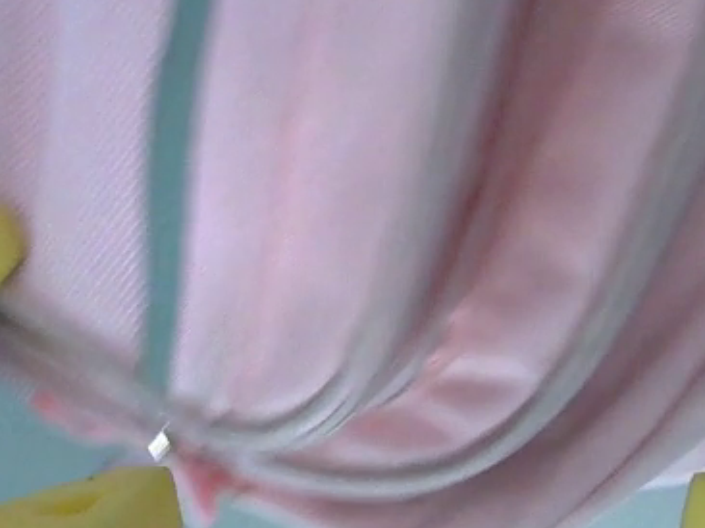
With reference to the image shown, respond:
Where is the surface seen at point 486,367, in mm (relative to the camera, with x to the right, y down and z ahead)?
(27, 21, 151)

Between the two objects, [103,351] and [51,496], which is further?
[103,351]

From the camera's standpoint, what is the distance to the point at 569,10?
0.427ft

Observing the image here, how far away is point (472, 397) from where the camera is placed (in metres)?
0.155

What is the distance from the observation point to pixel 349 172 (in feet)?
0.447

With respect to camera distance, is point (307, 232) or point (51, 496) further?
point (307, 232)

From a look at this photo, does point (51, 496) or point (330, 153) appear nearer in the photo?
point (51, 496)

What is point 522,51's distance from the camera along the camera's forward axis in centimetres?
13.4

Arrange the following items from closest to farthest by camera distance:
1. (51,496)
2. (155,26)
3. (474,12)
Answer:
(51,496) → (474,12) → (155,26)

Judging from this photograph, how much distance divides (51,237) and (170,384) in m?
0.049

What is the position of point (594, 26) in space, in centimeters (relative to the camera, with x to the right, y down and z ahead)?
(4.3, -4.2, 12.9)

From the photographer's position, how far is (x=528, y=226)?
5.60 inches

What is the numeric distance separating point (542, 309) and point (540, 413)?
0.022 meters

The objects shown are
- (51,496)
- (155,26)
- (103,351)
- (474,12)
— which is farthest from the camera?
(103,351)

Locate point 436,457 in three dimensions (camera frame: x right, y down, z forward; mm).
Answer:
(19, 42, 167)

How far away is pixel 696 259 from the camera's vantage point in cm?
14.0

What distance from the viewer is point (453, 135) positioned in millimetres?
130

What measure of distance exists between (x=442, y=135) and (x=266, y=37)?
0.038 meters

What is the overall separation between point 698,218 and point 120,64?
0.121 m

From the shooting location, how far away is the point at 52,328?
202mm

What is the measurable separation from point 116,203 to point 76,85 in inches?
1.10

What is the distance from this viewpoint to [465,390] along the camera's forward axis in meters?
0.155
